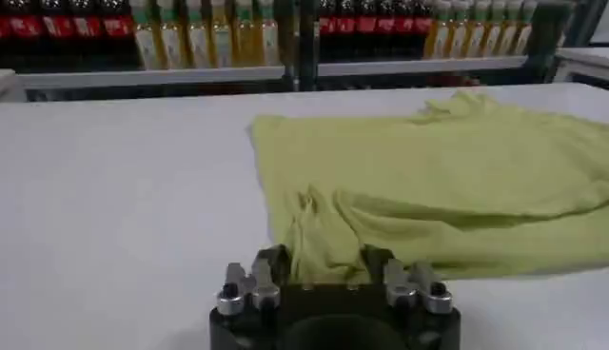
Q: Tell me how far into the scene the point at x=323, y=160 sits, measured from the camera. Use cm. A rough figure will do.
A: 36 cm
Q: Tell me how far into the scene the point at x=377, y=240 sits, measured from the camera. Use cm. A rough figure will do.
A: 25 cm
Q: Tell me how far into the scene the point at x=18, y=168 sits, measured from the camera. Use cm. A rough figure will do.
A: 33 cm
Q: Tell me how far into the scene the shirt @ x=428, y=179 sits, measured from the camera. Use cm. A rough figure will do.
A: 33 cm
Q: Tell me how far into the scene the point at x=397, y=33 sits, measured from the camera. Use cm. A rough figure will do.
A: 109 cm
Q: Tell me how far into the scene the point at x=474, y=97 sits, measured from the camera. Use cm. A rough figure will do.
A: 56 cm
